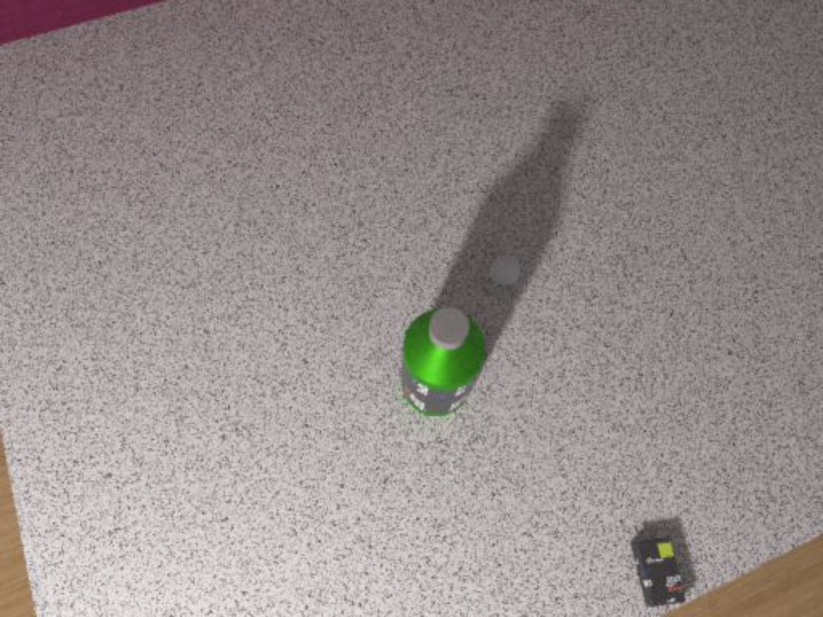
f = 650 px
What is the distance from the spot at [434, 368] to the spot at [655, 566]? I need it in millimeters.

264 millimetres.

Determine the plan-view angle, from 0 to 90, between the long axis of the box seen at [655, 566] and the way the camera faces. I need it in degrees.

12°.

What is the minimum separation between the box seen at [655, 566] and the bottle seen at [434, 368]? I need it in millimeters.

193 millimetres.

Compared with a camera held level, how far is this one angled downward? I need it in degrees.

67°.

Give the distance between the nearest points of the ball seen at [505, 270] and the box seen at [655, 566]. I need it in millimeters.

266 millimetres.

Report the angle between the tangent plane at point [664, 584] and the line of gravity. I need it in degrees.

90°.

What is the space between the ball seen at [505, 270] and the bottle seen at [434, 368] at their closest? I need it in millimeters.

86 millimetres.

